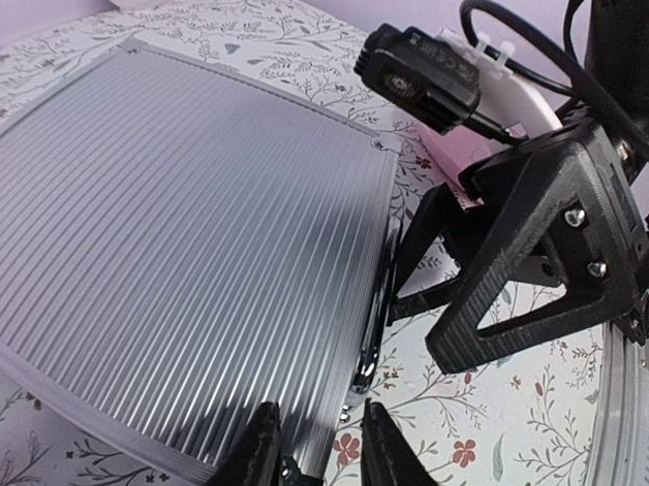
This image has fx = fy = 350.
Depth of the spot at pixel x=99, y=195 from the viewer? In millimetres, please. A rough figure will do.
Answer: 120
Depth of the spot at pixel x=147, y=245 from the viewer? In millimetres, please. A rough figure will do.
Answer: 117
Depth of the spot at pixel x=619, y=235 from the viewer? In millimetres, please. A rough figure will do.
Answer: 88
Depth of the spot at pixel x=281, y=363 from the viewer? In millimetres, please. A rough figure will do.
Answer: 110
